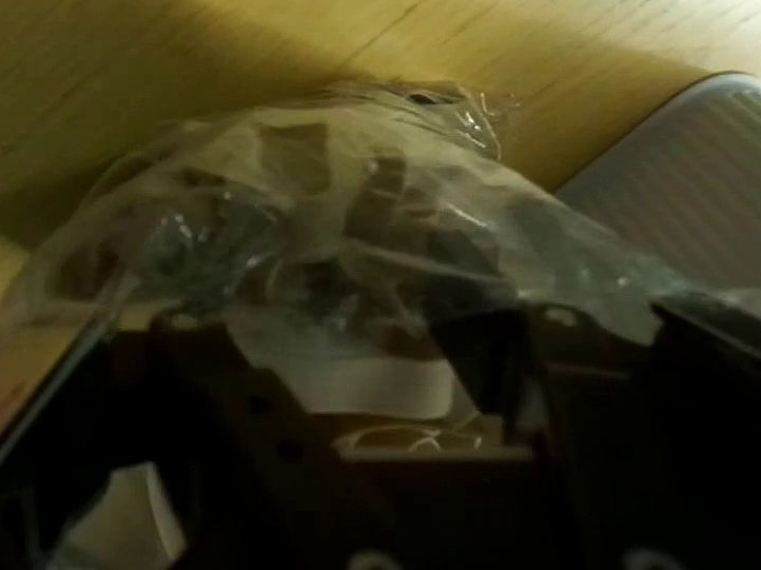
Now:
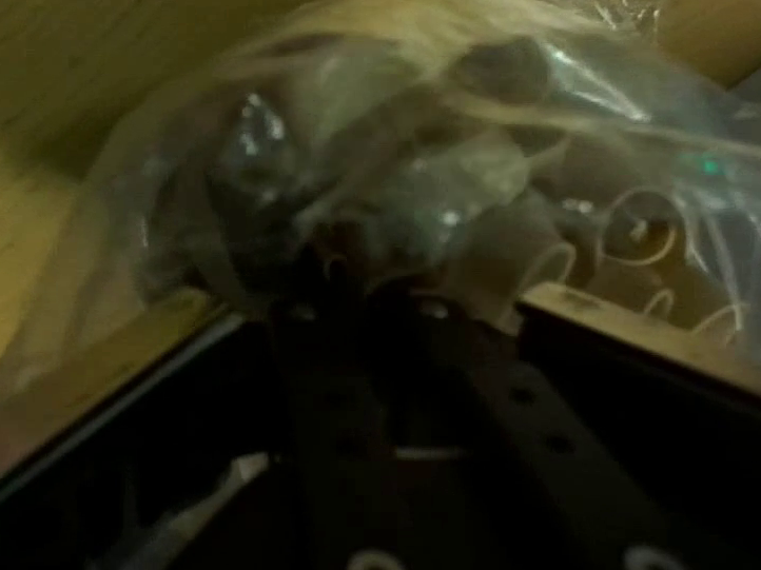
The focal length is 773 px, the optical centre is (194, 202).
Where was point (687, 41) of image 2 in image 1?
[538, 133]
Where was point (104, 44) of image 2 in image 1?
[34, 135]
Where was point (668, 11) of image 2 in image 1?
[519, 108]
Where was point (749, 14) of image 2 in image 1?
[587, 111]
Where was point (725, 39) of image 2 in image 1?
[569, 132]
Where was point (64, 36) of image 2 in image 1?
out of view
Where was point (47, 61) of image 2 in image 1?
out of view
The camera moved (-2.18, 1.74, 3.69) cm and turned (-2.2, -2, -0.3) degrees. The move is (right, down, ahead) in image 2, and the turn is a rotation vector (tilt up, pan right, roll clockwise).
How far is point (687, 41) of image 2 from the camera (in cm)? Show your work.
Match in image 1: (538, 133)
Lens distortion: small
Corrected for the turn = (538, 133) rotated by (2.2, 2, 0.3) degrees = (573, 103)
Disparity in x = 573 - 687 = -114 px
Pixels from centre = 573 - 194 = 379 px
Depth = (focal length * move right - pixels from centre * move ahead) / disparity = (773 * (-2.18) - 379 * 3.69) / (-114) = (-1685.14 - 1398.51) / (-114) = -3083.65 / (-114) = 27.0 cm
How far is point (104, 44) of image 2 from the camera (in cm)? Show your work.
Match in image 1: (34, 135)
Lens distortion: small
Corrected for the turn = (34, 135) rotated by (2.2, 2, 0.3) degrees = (62, 105)
Disparity in y = 105 - 44 = 61 px
Pixels from centre = 105 - 202 = -97 px
Depth = (focal length * move down - pixels from centre * move ahead) / disparity = (773 * 1.74 - (-97) * 3.69) / 61 = (1345.02 - (-357.93)) / 61 = 1702.95 / 61 = 27.9 cm
